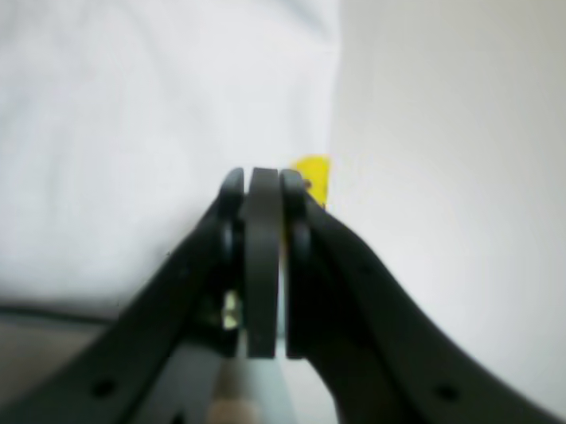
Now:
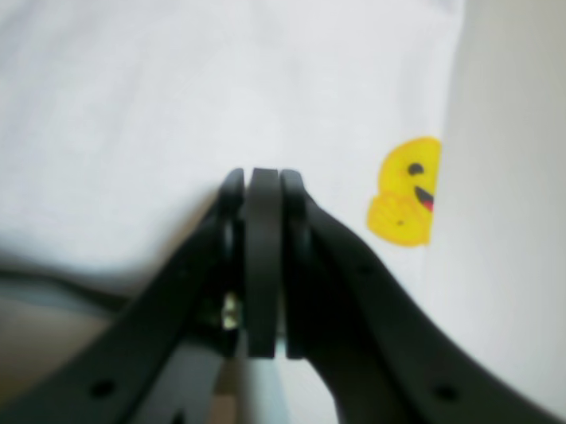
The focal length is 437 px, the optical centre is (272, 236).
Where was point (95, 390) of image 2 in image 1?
on the gripper
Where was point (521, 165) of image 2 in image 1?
[430, 166]
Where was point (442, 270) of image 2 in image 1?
hidden
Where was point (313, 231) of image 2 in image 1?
on the gripper
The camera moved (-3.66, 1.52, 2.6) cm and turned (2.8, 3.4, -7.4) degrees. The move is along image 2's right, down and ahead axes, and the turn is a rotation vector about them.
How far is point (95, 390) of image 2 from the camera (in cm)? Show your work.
Same point in image 1: it moves with the camera, so can't triangulate
Depth ≈ 5.8 cm
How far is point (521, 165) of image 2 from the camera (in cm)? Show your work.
Same point in image 1: (430, 166)
Lens distortion: small
With the camera's turn undone = (430, 166) rotated by (-2.8, -3.4, 7.4) degrees = (407, 208)
Shift in x = 407 − 521 = -114 px
Pixels from centre = 407 − 272 = 135 px
Depth = (focal length × move right − pixels from centre × move ahead) / shift = (437 × (-3.66) − 135 × 2.6) / (-114) = (-1599.42 − 351) / (-114) = -1950.42 / (-114) = 17.1 cm
